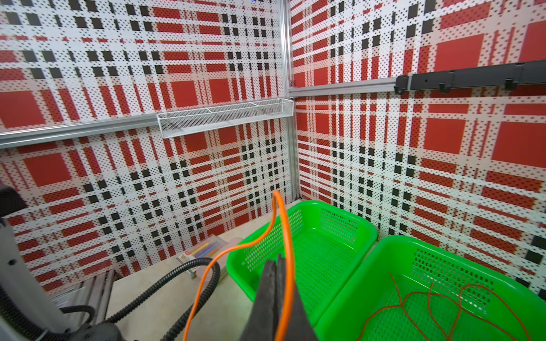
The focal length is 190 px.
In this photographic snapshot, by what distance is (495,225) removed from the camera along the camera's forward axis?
39.8 centimetres

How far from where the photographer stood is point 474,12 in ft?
1.103

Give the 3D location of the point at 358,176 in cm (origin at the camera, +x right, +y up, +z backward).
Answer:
(27.9, -3.0, -65.2)

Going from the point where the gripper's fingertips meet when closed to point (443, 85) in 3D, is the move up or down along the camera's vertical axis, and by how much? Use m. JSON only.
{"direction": "up", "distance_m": 0.187}

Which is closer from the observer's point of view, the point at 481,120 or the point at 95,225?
the point at 481,120

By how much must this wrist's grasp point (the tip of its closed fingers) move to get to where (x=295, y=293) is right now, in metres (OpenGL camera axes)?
(0.008, 0.007, 0.025)

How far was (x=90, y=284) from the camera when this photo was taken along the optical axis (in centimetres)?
57.3

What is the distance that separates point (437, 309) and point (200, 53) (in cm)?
88.7

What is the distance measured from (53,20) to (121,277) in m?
0.693

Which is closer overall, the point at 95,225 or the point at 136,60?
the point at 136,60

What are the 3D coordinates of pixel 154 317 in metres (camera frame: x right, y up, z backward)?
(-0.298, -0.345, -0.467)

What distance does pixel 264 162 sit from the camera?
2.750ft

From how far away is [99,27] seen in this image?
482 mm

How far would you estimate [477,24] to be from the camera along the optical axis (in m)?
0.338

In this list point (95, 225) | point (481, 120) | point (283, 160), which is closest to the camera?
point (481, 120)

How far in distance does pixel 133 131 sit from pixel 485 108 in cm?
84.5

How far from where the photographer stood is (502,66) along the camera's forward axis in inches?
11.87

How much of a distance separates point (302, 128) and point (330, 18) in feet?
1.183

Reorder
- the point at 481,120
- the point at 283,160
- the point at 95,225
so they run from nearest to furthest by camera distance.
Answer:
the point at 481,120 → the point at 95,225 → the point at 283,160

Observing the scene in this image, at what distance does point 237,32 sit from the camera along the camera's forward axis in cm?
65.7

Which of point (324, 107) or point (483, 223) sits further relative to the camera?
point (324, 107)

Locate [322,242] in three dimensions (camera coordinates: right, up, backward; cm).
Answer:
(15.1, -23.4, -62.8)

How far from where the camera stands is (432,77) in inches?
14.94

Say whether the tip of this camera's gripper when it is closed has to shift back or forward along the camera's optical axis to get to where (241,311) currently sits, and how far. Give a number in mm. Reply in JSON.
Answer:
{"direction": "forward", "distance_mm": 365}

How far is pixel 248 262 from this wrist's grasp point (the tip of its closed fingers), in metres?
0.490

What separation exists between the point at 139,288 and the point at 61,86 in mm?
534

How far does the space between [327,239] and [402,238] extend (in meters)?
0.219
